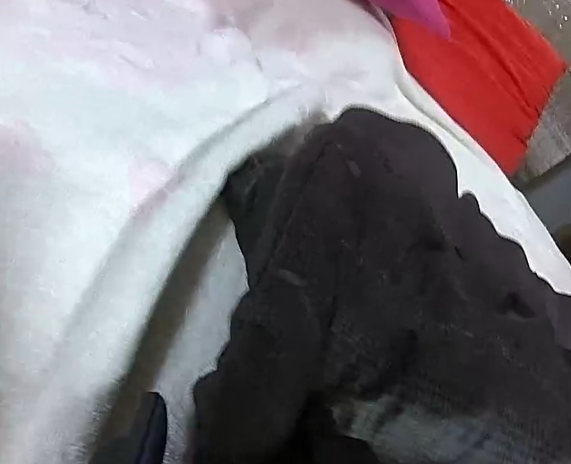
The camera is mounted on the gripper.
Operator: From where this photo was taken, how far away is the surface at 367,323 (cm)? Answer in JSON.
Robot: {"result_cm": 15.0}
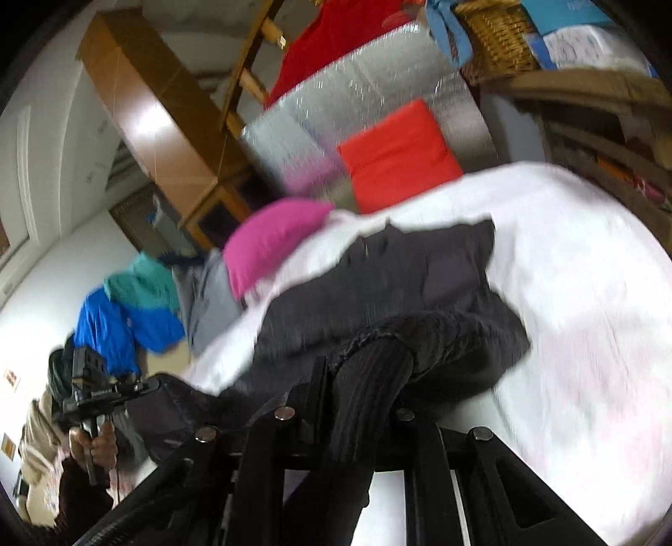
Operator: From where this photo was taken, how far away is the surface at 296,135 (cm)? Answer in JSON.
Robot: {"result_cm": 97.7}
